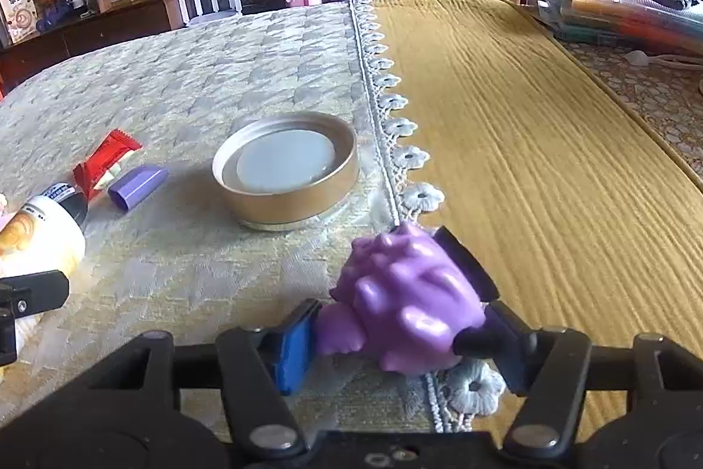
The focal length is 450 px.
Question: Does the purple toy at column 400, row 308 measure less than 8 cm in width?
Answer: yes

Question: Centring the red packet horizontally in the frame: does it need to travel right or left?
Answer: right

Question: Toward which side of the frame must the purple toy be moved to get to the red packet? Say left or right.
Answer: left

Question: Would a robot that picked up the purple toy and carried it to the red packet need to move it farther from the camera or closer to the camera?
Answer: farther

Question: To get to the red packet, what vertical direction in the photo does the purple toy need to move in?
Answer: up

